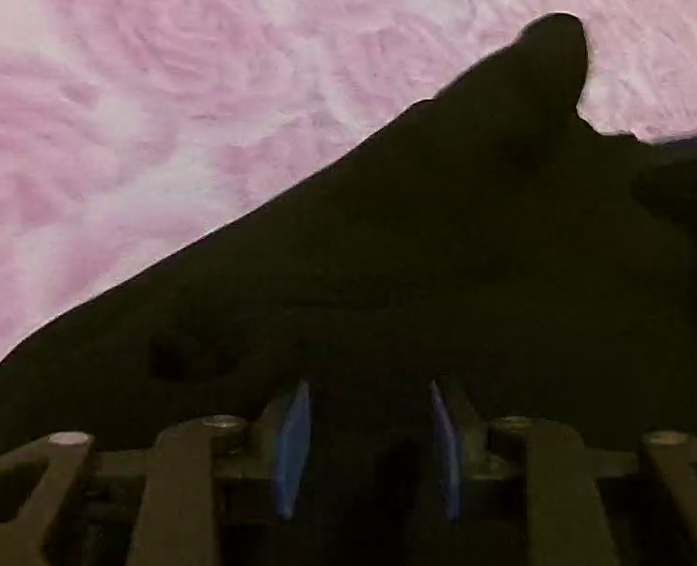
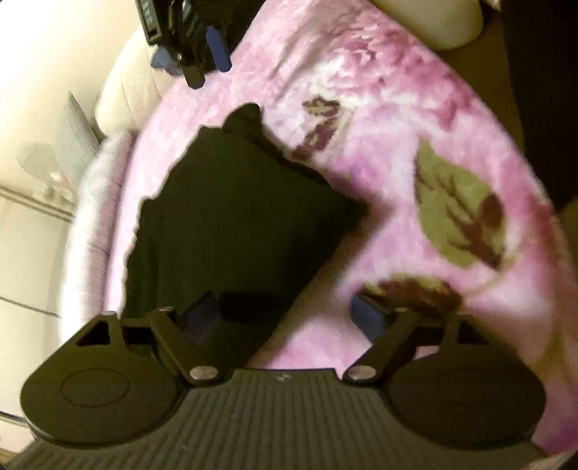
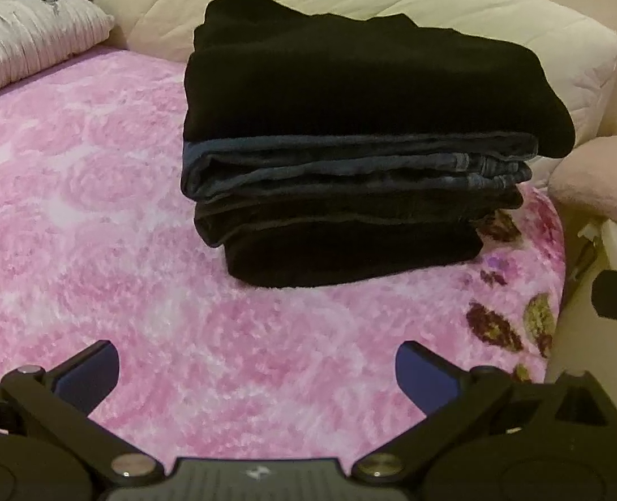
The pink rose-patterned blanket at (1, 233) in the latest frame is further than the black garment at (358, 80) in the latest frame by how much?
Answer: 3in.
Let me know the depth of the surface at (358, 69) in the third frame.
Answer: 12in.
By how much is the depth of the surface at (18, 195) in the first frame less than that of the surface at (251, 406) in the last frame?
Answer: 3in.
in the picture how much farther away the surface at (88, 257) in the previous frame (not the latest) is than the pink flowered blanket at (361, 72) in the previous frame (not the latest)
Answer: 21in.
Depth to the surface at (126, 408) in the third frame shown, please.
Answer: 11in.
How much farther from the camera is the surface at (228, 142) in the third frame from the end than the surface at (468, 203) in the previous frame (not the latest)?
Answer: 6in.
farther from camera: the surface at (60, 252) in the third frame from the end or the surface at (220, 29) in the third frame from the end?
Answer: The surface at (220, 29) in the third frame from the end.
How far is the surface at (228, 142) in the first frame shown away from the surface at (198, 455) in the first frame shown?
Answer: 8in.
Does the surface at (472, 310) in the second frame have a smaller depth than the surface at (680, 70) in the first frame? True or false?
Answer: True.
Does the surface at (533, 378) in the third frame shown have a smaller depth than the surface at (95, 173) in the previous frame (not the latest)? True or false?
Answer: True.
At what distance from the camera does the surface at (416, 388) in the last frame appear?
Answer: 5in.
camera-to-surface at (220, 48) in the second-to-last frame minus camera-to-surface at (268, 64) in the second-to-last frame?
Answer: -4in.
